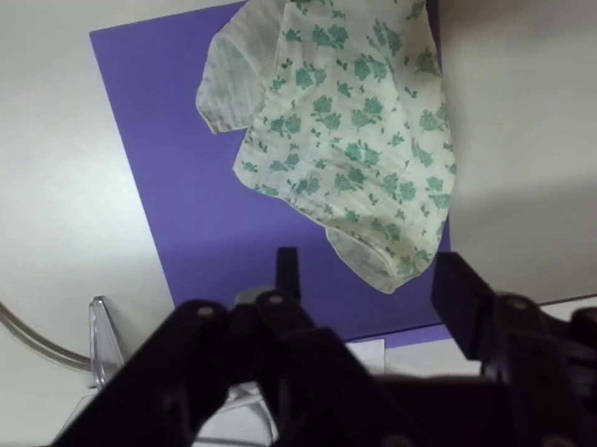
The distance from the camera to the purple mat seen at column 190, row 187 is 38.1 cm.
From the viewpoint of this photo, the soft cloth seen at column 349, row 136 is 33.9 cm away.
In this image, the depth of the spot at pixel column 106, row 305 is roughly 42.3 cm.
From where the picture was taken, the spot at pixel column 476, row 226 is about 40.9 cm away.
